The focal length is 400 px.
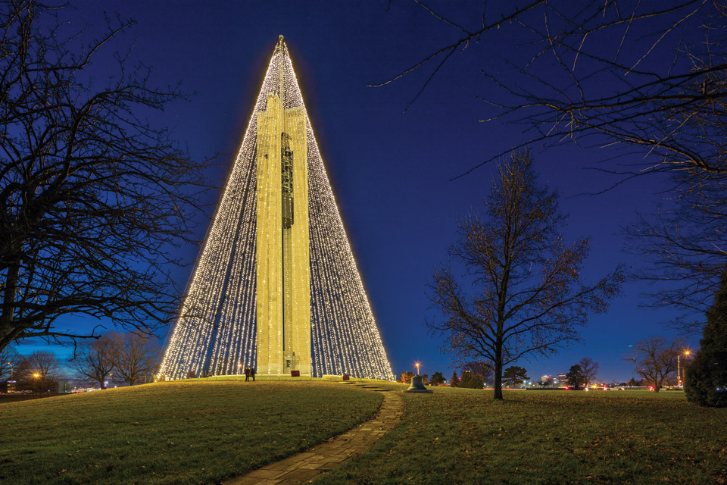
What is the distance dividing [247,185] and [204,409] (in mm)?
21204

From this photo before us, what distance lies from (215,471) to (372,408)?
6761 mm

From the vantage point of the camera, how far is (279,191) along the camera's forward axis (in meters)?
31.1

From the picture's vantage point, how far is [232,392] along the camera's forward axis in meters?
15.1

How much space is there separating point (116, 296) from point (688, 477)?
697 centimetres

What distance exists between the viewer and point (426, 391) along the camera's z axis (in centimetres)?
1853

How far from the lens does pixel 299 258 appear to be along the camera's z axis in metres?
31.4

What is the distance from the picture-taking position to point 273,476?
5082 mm

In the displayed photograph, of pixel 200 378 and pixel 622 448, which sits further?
pixel 200 378

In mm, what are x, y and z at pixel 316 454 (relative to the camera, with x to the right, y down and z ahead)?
(-722, 3279, 6219)

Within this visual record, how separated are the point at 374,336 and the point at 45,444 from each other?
69.8ft

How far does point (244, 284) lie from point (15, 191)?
26.3 metres

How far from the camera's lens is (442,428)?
26.3ft

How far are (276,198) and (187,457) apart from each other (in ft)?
86.5

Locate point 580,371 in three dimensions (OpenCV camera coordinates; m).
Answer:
(26.34, 15.67, 48.72)

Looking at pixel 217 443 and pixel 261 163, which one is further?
pixel 261 163

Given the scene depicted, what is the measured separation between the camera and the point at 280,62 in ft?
108

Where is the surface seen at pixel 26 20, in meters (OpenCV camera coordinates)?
(-3.08, -2.03, 3.68)

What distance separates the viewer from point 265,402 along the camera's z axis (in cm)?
1206

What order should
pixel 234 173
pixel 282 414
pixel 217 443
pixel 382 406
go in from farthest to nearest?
pixel 234 173 > pixel 382 406 > pixel 282 414 > pixel 217 443

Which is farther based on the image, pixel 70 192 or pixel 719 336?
pixel 719 336

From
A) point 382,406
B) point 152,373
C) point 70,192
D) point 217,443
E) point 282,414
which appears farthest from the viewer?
point 152,373

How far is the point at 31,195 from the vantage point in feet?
13.3
